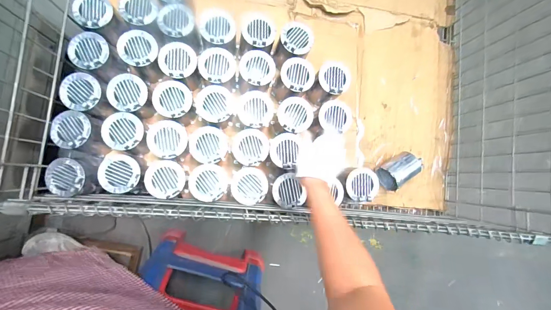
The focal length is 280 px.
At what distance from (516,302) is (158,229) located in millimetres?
1519

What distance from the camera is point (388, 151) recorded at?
978 millimetres

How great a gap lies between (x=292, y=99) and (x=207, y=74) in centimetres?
21.5

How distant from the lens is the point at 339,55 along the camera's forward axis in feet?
2.821

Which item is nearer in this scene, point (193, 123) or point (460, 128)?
point (193, 123)

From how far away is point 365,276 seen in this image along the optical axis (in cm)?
36.6

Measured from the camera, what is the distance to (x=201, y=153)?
0.679 meters

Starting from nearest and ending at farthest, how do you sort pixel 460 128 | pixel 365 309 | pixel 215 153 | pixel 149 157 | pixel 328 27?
pixel 365 309 < pixel 215 153 < pixel 149 157 < pixel 328 27 < pixel 460 128

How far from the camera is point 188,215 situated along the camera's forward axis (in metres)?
0.553

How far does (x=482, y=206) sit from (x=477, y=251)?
15.97 inches

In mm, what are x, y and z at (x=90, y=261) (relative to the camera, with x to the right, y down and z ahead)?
(-439, 252, 669)

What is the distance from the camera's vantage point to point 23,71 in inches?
28.96

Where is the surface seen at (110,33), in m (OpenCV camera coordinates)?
(-0.388, -0.286, 0.665)

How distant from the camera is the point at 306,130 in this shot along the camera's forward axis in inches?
27.56

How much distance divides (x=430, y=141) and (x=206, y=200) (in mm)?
811

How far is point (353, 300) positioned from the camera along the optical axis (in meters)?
0.352

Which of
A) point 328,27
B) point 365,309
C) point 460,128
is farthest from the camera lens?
point 460,128

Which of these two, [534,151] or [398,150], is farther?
[398,150]

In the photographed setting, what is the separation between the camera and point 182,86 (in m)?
0.666

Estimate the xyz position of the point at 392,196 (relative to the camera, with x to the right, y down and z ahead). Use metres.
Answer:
(0.402, 0.141, 0.969)

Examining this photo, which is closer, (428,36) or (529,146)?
(529,146)

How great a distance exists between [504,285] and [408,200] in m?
0.678

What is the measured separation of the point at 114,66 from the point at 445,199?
1109 mm
